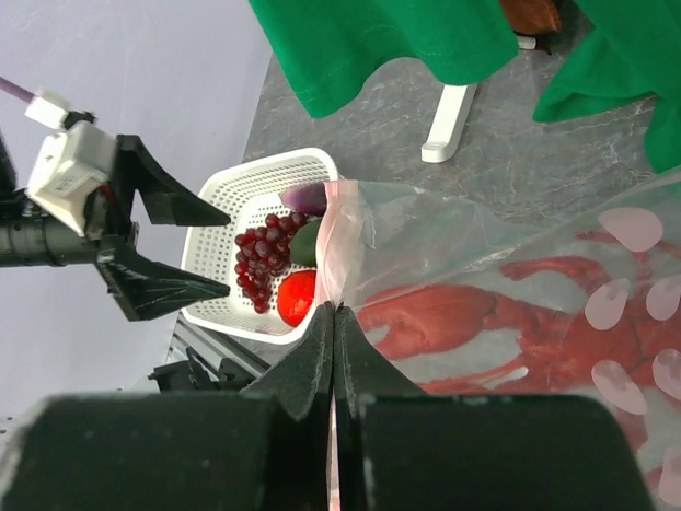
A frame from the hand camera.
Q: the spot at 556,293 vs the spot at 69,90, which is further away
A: spot at 69,90
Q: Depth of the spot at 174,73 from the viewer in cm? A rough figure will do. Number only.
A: 78
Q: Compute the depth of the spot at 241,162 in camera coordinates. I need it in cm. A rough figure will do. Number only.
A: 82
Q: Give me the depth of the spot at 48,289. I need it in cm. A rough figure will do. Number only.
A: 71
